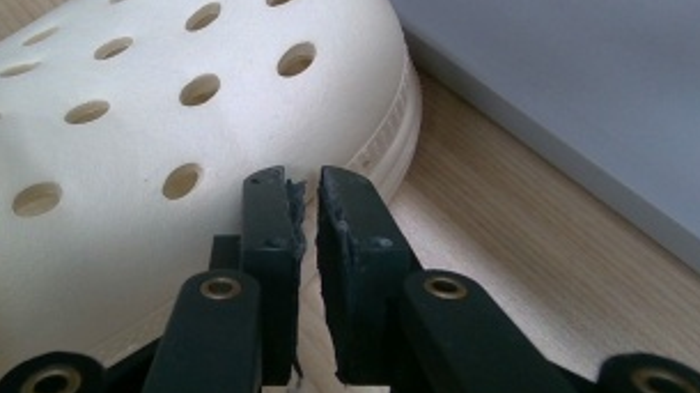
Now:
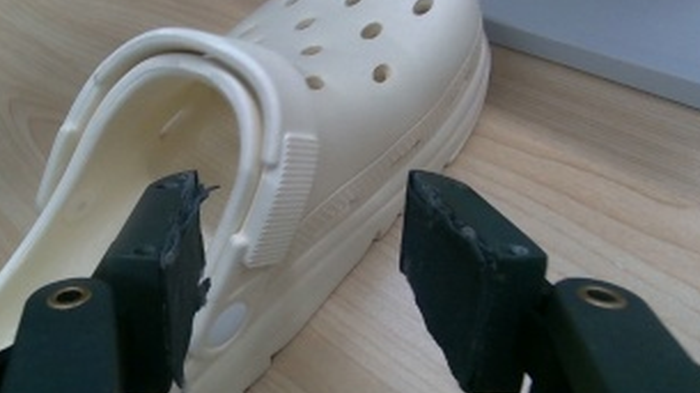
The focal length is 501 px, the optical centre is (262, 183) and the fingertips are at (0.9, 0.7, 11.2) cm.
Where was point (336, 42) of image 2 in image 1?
[136, 101]
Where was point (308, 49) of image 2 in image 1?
[85, 107]
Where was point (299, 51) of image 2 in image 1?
[67, 110]
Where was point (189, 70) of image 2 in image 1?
out of view
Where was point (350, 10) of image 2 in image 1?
[187, 39]
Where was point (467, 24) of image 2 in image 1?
[366, 98]
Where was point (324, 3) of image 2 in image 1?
[159, 14]
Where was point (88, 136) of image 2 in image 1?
out of view
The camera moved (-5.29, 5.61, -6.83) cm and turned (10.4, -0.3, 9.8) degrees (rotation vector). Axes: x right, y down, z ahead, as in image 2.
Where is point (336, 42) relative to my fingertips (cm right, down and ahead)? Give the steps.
Same point in image 1: (136, 101)
Lens distortion: small
Without the rotation = (136, 101) rotated by (-10.4, 0.3, -9.8) degrees = (136, 214)
Shift in x = 136 − 336 = -200 px
Pixels from centre = 136 − 262 = -126 px
Depth = (focal length × move right − pixels from centre × move ahead) ÷ shift = (501 × (-5.29) − (-126) × (-6.83)) ÷ (-200) = (-2650.29 − 860.58) ÷ (-200) = -3510.87 ÷ (-200) = 17.6 cm
Right of the camera = (x − centre x) × depth ÷ focal length = (336 − 262) × 17.6 ÷ 501 = 2.6 cm
Down from the camera = (y − centre y) × depth ÷ focal length = (42 − 183) × 17.6 ÷ 501 = -5.0 cm
Offset = (right, down, depth) − fingertips = (2.6, -5.0, 17.6) − (0.9, 0.7, 11.2) = (1.7, -5.7, 6.4) cm
Between the fingers? no
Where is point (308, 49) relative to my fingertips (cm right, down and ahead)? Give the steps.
Same point in image 1: (85, 107)
Lens distortion: small
Without the rotation = (85, 107) rotated by (-10.4, 0.3, -9.8) degrees = (86, 229)
Shift in x = 86 − 308 = -222 px
Pixels from centre = 86 − 262 = -176 px
Depth = (focal length × move right − pixels from centre × move ahead) ÷ shift = (501 × (-5.29) − (-176) × (-6.83)) ÷ (-222) = (-2650.29 − 1202.08) ÷ (-222) = -3852.37 ÷ (-222) = 17.4 cm
Right of the camera = (x − centre x) × depth ÷ focal length = (308 − 262) × 17.4 ÷ 501 = 1.6 cm
Down from the camera = (y − centre y) × depth ÷ focal length = (49 − 183) × 17.4 ÷ 501 = -4.7 cm
Offset = (right, down, depth) − fingertips = (1.6, -4.7, 17.4) − (0.9, 0.7, 11.2) = (0.7, -5.4, 6.2) cm
Between the fingers? no
